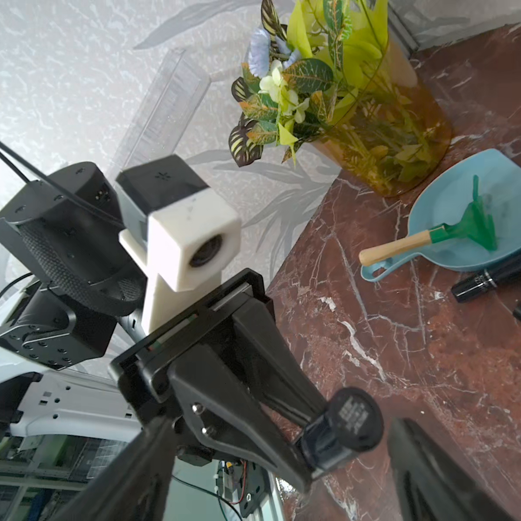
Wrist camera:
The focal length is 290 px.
Is advancing the gripper 20 cm enough to take its fingertips past the green rake at (472, 220)?
no
Looking at the image, are the gripper's fingertips to the left or to the right of the blue scoop at (504, 194)?
left
is the green rake at (472, 220) on the right or left of the robot hand in this shot?
right
